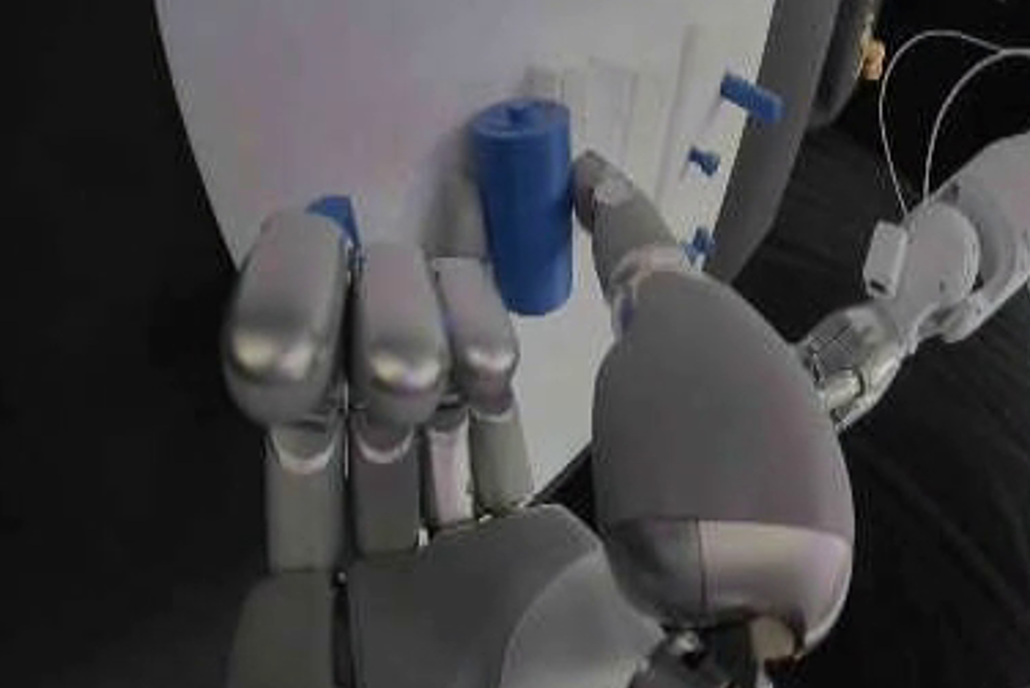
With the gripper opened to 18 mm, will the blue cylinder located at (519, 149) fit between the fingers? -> No.
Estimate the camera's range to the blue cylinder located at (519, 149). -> That's 10.1 cm.
